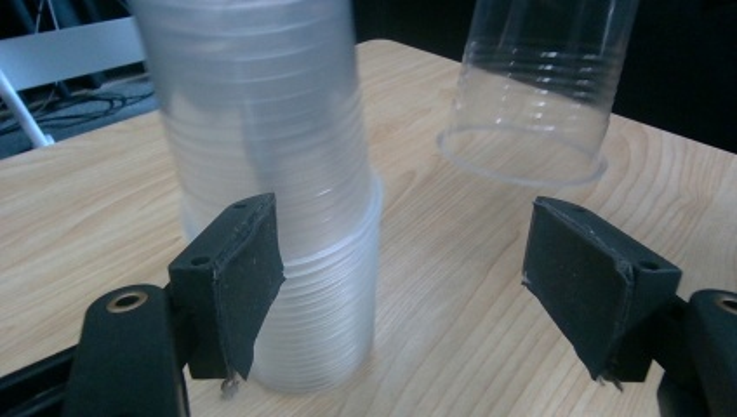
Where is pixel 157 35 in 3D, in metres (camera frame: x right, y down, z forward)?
(-0.048, -0.039, 0.084)

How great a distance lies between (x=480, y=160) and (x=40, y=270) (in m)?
0.315

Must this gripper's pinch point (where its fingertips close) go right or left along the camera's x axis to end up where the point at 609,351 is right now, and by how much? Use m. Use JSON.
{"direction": "right", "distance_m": 0.037}

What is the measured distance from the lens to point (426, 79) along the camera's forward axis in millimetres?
441

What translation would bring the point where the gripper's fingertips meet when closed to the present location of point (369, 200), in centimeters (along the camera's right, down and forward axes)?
(-0.9, -1.0, 2.2)

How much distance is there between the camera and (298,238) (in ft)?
0.370

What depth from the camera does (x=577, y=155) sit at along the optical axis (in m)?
0.324

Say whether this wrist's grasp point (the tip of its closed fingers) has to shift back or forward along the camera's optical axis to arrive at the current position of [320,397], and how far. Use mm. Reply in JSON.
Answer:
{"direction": "forward", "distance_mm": 59}

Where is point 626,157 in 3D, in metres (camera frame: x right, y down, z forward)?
(0.224, -0.045, 0.325)

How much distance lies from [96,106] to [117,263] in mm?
1804

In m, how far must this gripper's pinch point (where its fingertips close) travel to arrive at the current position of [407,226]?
0.144

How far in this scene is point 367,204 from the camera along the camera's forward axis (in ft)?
0.440

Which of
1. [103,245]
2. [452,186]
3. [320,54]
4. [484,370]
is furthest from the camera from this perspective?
[452,186]

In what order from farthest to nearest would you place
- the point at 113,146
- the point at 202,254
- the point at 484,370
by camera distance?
the point at 113,146, the point at 484,370, the point at 202,254

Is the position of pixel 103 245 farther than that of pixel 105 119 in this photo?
No

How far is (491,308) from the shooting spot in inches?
8.19

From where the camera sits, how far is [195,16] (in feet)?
0.259

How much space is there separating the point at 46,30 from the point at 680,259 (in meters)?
1.961

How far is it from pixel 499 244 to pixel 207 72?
0.207 m

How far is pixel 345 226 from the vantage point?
0.404 ft

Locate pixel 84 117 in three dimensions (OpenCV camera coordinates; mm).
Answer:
(-1186, -383, 1561)

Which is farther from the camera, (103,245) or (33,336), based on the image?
(103,245)

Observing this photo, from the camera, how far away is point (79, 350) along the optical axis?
5.3 cm

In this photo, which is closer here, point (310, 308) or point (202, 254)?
point (202, 254)

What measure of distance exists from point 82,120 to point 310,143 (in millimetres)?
1877

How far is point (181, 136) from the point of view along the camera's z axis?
10.0cm

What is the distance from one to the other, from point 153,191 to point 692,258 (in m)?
0.373
